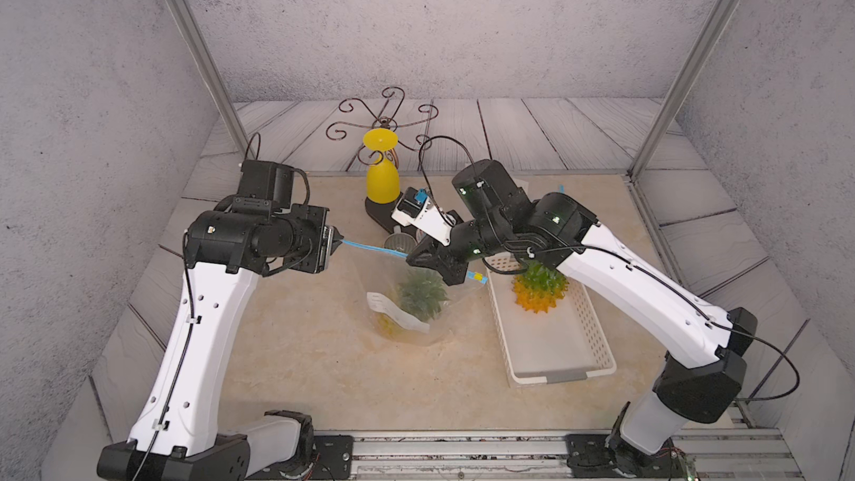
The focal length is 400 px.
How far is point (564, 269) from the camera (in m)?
0.470
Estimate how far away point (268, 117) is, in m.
1.117
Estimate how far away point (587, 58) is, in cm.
99.1
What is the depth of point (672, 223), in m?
1.099
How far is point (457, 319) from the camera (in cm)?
93.4
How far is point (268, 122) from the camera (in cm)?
113.6
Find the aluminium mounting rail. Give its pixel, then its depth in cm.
(405, 458), 75.9 cm
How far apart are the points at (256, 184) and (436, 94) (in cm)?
67.7
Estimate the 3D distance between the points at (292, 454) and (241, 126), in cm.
84.8
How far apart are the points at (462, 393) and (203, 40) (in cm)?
98.6
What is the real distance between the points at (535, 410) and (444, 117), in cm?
75.1
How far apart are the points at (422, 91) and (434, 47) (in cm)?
12.8
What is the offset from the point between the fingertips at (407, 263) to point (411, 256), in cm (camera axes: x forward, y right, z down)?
-2.1, 0.8, -1.4
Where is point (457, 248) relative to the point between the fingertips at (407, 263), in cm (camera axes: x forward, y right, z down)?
-8.1, 7.4, -3.3
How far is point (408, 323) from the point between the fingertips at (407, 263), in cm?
16.7
